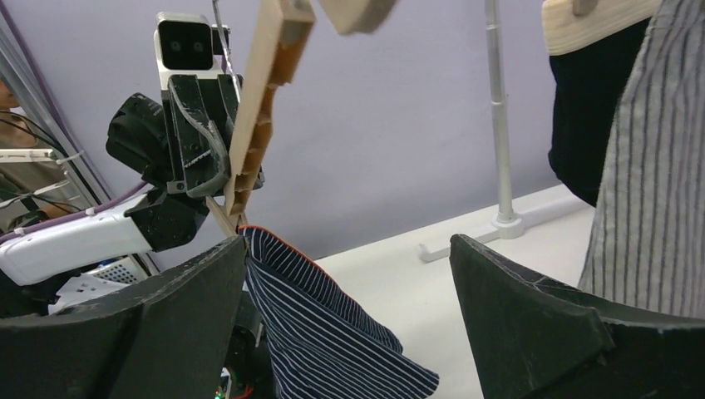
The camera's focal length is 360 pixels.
How far are the fingers' ends from the navy striped underwear located at x=338, y=359? Answer: Roughly 8.4 inches
